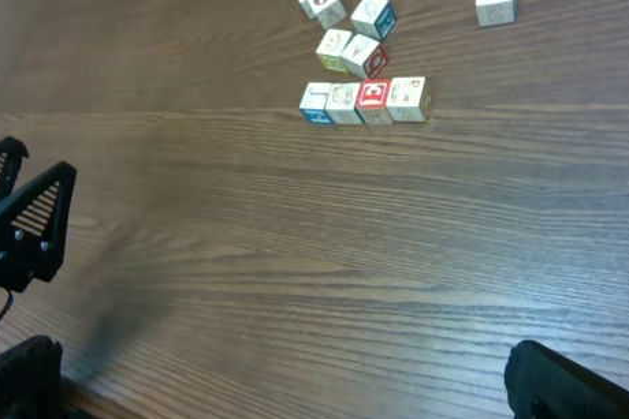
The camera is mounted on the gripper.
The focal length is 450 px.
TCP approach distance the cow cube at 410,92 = 32 centimeters
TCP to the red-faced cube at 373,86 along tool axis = 35 centimeters
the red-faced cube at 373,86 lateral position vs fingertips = right by 7 centimeters
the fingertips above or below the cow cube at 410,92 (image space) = below
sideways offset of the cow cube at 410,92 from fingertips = right by 10 centimeters
